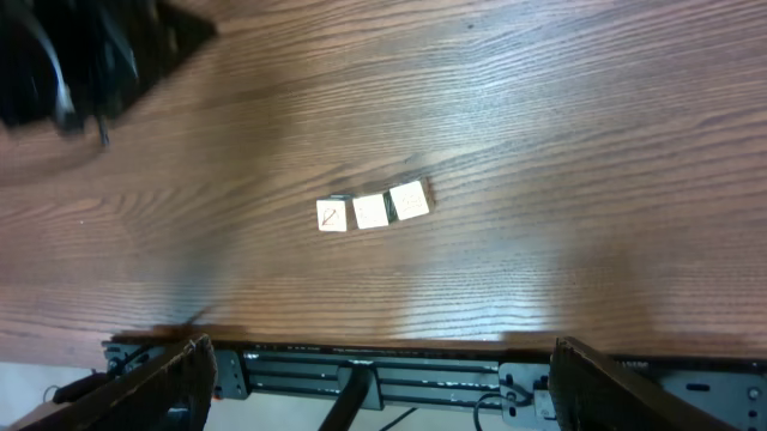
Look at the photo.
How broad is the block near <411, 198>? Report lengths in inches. 1.3 in
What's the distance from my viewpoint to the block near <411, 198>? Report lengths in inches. 13.8 in
